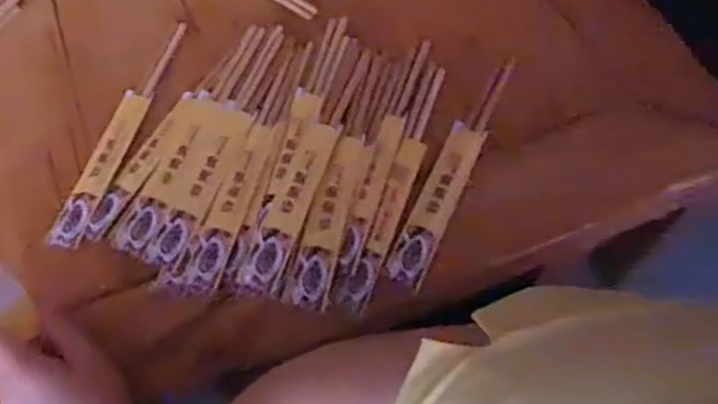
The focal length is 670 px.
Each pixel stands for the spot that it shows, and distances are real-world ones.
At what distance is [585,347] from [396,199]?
1.049ft

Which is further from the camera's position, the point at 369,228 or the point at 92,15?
the point at 92,15

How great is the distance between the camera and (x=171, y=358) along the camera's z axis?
0.485m

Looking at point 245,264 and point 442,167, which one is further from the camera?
point 442,167

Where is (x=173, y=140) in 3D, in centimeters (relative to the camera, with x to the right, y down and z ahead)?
(-16.4, -5.4, 57.8)

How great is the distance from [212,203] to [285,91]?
125 mm

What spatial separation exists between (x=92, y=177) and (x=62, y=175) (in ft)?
0.096

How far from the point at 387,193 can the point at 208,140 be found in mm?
161

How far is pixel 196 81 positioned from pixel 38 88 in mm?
154

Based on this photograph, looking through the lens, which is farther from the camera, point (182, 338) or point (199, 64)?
point (199, 64)

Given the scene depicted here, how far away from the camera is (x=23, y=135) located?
1.945 ft

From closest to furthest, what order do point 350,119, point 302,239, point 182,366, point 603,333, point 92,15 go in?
point 603,333, point 182,366, point 302,239, point 350,119, point 92,15

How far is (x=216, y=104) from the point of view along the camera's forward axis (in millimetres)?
594

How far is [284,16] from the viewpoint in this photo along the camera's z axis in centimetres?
64.8

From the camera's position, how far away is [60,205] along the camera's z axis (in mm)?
561

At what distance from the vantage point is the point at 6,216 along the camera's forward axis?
0.558 meters

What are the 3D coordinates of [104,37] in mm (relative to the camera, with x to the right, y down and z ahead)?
(-256, -164, 644)

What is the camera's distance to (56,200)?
0.563 meters

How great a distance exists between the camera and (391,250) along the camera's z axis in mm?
541

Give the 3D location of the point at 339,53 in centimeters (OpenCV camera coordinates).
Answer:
(-2.0, -14.0, 61.8)

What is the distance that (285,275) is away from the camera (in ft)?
1.696

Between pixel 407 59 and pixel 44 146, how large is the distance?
0.341 m

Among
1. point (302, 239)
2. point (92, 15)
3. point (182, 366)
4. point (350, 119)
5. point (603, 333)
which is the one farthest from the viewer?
point (92, 15)
